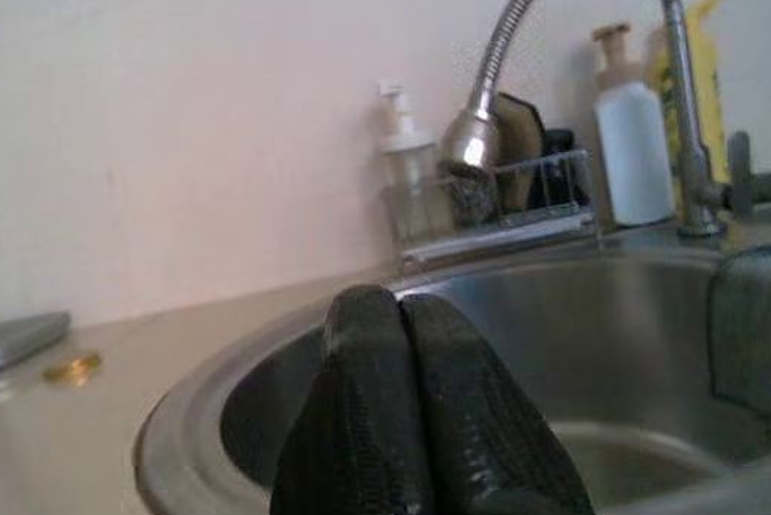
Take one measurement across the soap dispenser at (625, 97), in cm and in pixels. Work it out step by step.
Real size ≈ 18.3 cm
Opposite edges: (614, 26), (647, 224)
Size in pixels = √((647 - 614)² + (224 - 26)²) = 201 px
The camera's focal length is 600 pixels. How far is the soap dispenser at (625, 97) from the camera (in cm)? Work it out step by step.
Depth = focal length · real size / size in pixels = 600 · 18.3 / 201 = 54.6 cm
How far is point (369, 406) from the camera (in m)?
0.065
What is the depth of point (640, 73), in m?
0.540
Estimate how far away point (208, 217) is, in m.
0.673
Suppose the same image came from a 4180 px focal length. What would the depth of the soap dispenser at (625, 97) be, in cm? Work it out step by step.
Depth = focal length · real size / size in pixels = 4180 · 18.3 / 201 = 380.6 cm
